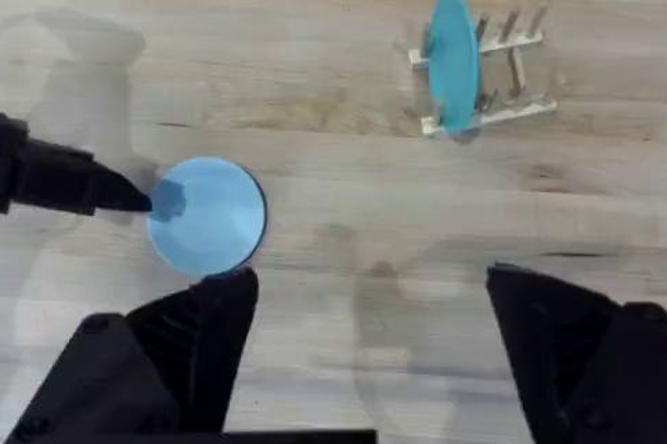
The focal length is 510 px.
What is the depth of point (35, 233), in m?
0.501
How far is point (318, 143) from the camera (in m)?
0.493
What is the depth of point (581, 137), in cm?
48.1
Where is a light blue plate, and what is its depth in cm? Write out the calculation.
Location: (206, 219)
Edge pixels: (148, 217), (266, 217)
Size in the image = 266 - 148 = 118 px
True size: about 11.5 cm
Distance from the camera = focal length * true size / size in the image = 510 * 11.5 / 118 = 49.7 cm
